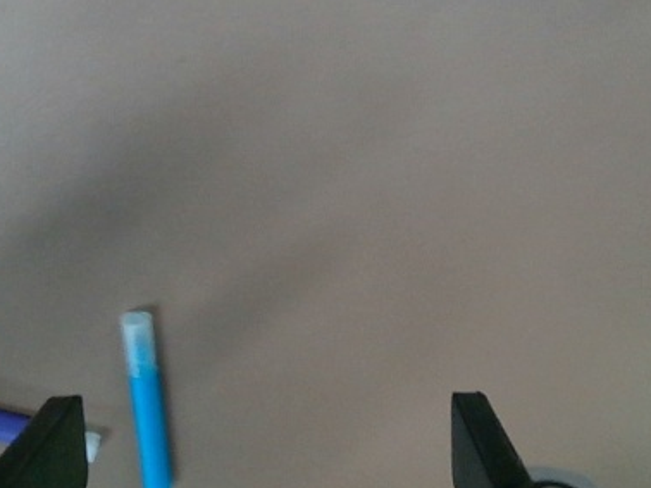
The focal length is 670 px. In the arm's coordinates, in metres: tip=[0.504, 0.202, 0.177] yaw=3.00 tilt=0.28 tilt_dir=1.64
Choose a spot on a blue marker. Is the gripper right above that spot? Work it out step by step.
Blue marker: pixel (138, 331)
Going straight down, the gripper lands at: (264, 147)
Error right in the picture ≈ -0.070 m
Error up in the picture ≈ -0.101 m
Picture right, in the arm's axes = (cos(yaw), sin(yaw)) = (cos(3.00), sin(3.00)) = (-0.990, 0.141)
Picture up, in the arm's axes = (-sin(yaw), cos(yaw)) = (-0.141, -0.990)
Move = error right × picture right + error up × picture up = -0.070 × (-0.990, 0.141) + (-0.101) × (-0.141, -0.990) = (0.084, 0.090) m
New position = tip + move = (0.504, 0.202) + (0.084, 0.090) = (0.588, 0.292) m
Length of the move = √(0.084² + 0.090²) = 0.123 m
Lined up (within 0.02 m)? 0.123 ≥ 0.02, so no
